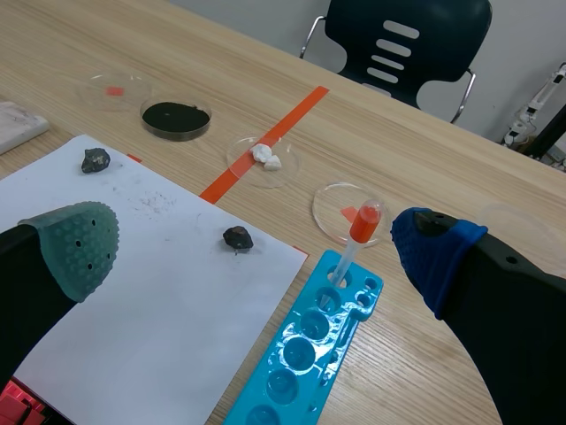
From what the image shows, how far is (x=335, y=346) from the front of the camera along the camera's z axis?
228 mm

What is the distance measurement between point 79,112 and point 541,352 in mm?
498

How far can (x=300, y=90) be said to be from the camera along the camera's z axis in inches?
22.00

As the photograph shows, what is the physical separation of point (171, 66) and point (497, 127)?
1.790 meters

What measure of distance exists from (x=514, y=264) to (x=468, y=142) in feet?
1.791

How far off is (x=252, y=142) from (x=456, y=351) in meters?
0.326

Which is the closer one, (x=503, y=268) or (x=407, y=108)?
(x=503, y=268)

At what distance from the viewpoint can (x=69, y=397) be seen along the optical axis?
0.773 ft

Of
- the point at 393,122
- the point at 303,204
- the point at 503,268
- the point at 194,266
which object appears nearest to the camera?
the point at 503,268

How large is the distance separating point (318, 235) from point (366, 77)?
99.8 centimetres

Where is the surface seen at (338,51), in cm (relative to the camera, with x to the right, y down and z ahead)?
(17.2, -54.9, 119.1)

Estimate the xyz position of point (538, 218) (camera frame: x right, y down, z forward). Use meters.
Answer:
(0.338, 0.010, 0.462)

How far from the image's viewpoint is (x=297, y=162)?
442 mm

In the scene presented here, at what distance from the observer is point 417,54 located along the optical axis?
1.071 metres

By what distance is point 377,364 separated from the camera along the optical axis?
293 mm

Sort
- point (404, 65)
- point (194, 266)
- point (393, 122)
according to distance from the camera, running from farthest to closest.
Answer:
point (404, 65) > point (393, 122) > point (194, 266)

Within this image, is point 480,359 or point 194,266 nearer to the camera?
point 480,359

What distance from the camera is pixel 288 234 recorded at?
0.365m

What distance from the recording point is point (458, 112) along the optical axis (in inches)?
41.24

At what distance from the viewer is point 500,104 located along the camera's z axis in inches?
66.22

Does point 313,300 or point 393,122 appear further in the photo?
point 393,122

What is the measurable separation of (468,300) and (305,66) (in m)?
0.602

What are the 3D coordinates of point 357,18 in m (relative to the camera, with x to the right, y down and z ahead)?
(0.210, -0.585, 1.043)
